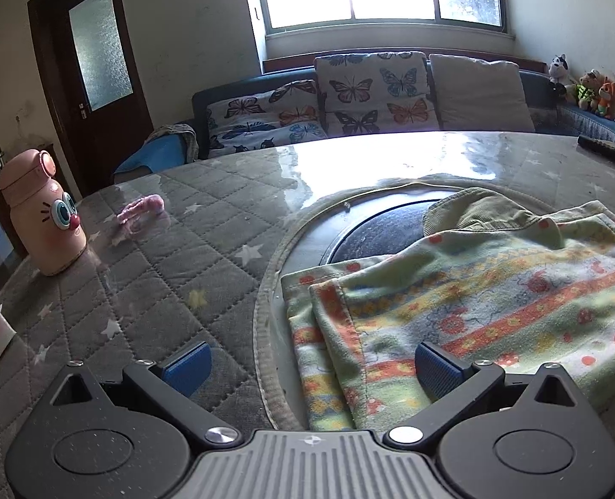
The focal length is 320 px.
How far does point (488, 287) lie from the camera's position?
169mm

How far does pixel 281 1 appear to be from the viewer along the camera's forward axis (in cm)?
194.0

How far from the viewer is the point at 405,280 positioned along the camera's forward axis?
7.53 inches

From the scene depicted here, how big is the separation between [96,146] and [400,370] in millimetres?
2741

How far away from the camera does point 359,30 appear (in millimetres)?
1964

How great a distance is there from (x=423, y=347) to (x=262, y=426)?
0.289 feet

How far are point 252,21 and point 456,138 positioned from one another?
1.666 m

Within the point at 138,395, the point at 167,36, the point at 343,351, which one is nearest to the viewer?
the point at 138,395

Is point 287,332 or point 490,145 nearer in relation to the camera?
point 287,332

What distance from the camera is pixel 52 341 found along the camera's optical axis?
20.9 centimetres

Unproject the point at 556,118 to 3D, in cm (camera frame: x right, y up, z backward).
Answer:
(161.6, 89.5, -145.4)

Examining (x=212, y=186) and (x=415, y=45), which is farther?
(x=415, y=45)

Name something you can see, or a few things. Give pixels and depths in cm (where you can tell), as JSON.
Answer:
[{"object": "pink bottle", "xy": [41, 216]}, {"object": "round dark hotplate", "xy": [380, 233], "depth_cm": 26.6}, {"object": "folded patterned garment", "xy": [482, 301], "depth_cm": 16.3}, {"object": "black remote", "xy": [612, 157]}, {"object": "quilted counter", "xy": [175, 267], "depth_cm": 26.6}, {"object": "bench", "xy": [262, 122], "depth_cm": 153.9}]

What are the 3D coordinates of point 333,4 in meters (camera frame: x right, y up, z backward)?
(0.195, 1.964, -1.960)

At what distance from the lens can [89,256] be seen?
317 millimetres

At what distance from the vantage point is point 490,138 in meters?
0.434

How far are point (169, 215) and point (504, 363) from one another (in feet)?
1.192

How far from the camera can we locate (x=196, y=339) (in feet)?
0.640
